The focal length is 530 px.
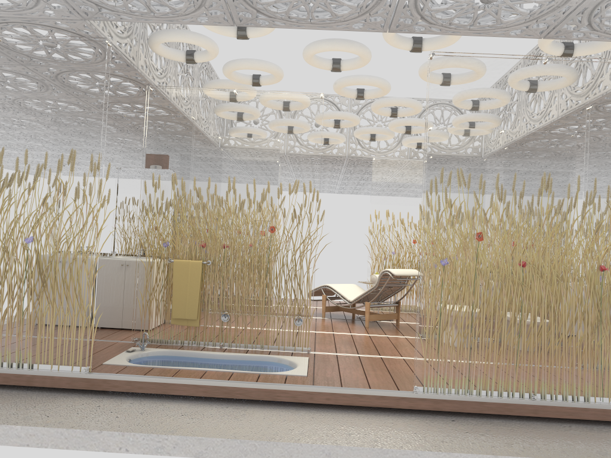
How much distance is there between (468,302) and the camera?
399 cm

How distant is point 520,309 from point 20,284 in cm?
382

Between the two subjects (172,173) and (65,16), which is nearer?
(65,16)

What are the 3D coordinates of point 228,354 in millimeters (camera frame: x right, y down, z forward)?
(-725, 1188, 5005)

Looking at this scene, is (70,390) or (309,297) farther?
(309,297)

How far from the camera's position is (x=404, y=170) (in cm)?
902

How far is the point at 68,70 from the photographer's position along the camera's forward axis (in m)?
4.12

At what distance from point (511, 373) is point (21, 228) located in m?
3.90

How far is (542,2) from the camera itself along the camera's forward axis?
3.56 metres

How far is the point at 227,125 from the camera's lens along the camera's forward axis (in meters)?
5.34

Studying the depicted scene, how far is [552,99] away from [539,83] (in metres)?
0.16

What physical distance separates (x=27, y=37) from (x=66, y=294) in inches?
80.0

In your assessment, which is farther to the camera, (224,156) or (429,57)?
(224,156)

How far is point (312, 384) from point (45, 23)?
3.69 meters

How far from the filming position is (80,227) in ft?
13.4

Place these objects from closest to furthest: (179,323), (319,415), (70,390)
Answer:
(319,415), (70,390), (179,323)

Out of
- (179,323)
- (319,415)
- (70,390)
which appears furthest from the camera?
(179,323)

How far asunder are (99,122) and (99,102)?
0.15m

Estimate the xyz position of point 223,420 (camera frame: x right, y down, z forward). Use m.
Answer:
(-0.57, 1.33, 3.66)

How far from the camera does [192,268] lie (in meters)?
5.22

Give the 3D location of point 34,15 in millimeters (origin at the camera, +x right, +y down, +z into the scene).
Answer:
(-2154, -1702, 4211)

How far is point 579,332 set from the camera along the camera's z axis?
3960 millimetres

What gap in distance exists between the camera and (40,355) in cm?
406
